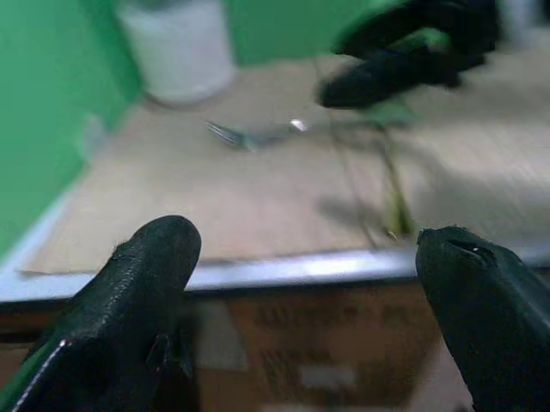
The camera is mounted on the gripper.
Input: Next, the distance between the point at (224, 169) and the point at (365, 224). [centimeters] No need to be exact.
Output: 13
Input: For this photo, is the point at (365, 224) or the point at (183, 103) closer to the camera?
Output: point at (365, 224)
Input: Can you tell how far the point at (224, 169) is from the camera? [centimeters] No need to be exact.
Output: 31
Input: How far back from the lens is the point at (491, 130)? [centimeters] No need to be exact.
Output: 30
Input: Kindly provide the distance between the point at (183, 103) and the point at (491, 130). [centimeters] No need to be exact.
Output: 31
Input: Give me the depth of the point at (228, 79). [centimeters] No need to be exact.
Output: 41
